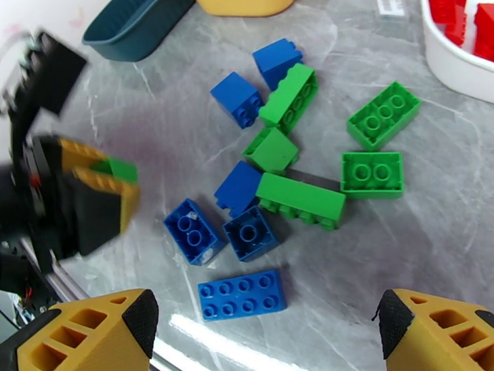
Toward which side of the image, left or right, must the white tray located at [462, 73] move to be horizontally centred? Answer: left
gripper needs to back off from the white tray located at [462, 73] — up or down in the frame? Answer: down
